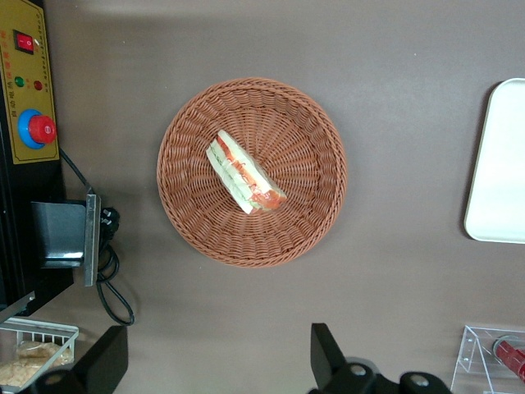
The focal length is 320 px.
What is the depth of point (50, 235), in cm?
50.9
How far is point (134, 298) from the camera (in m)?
0.599
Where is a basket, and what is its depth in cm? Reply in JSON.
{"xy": [189, 139], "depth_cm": 51.5}
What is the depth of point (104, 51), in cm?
51.5
